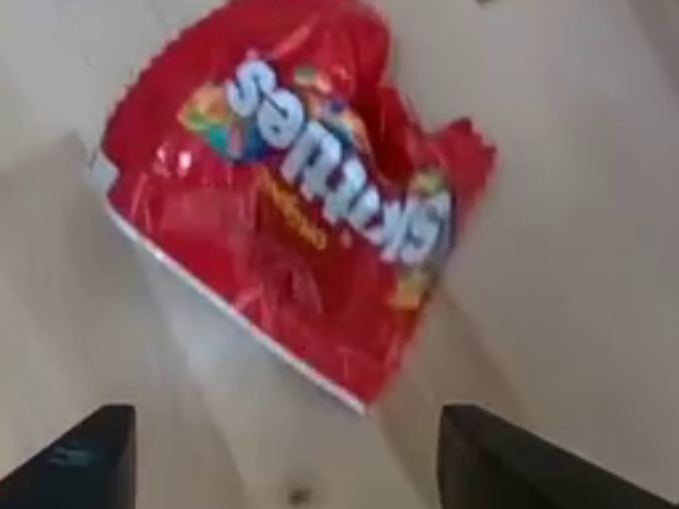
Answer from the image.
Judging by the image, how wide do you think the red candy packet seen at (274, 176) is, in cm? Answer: 7.0
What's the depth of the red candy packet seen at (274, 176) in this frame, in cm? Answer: 16.5
